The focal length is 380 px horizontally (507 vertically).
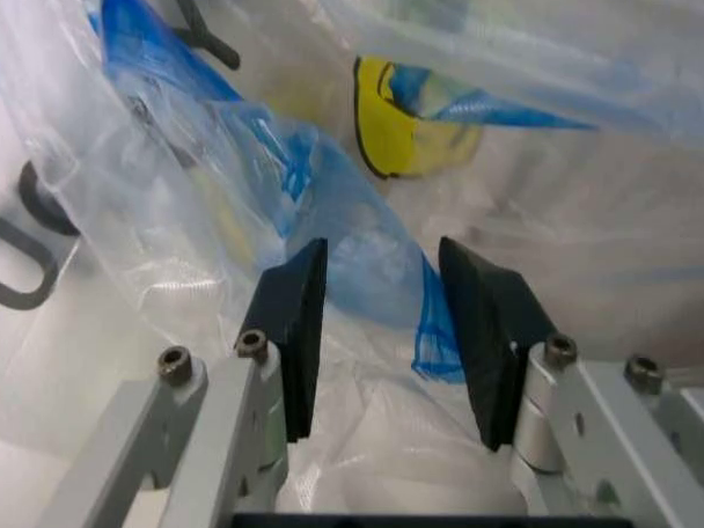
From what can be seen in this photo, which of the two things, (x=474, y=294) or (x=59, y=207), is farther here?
(x=59, y=207)

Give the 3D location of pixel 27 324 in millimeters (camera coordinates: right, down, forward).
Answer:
(-154, 22, 178)

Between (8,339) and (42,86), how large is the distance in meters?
0.091

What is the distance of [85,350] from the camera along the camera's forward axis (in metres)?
0.194

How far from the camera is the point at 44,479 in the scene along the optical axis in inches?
9.09

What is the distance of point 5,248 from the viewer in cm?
16.6

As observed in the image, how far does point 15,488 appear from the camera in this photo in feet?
0.736

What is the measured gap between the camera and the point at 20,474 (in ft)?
0.735

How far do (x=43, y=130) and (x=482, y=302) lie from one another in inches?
7.25

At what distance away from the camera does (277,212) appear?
155 millimetres

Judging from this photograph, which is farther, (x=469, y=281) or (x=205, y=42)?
(x=205, y=42)

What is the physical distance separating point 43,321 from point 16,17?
3.95 inches

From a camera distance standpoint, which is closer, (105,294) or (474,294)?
(474,294)

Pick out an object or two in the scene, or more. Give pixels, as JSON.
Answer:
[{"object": "blue strip", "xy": [385, 266]}]

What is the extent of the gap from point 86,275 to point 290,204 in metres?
0.111

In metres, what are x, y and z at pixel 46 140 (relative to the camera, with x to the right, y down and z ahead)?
(-0.130, -0.040, 0.161)

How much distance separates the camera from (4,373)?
181 mm

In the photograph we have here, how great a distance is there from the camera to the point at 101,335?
0.195 m
